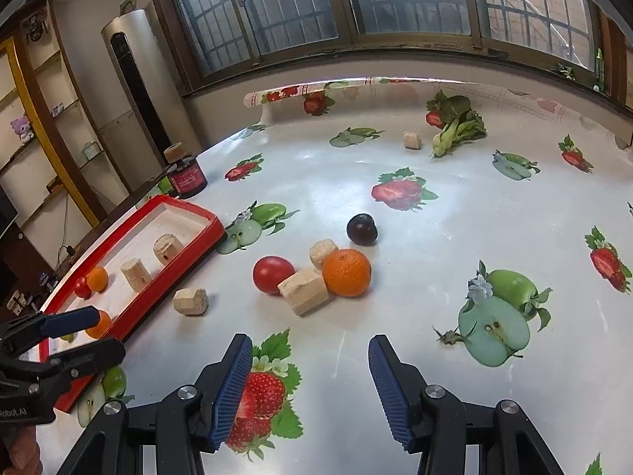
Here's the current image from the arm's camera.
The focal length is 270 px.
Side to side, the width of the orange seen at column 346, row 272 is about 35 mm.
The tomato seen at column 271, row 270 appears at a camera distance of 211 mm.
